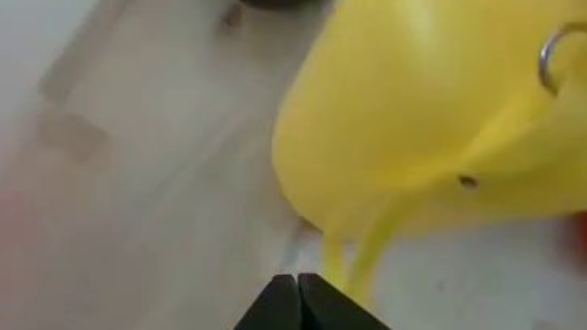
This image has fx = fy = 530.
Operator: Looking at this photo, what's the depth of point (514, 324), in centimetres? Leave out the unit.
Robot: 21.7
Operator: Point (126, 270) — depth, in centimetres? Leave out the unit.
Robot: 19.3
Operator: How far away from the viewer does point (239, 260) sit, in centimetres? Leave out the unit.
Robot: 20.1
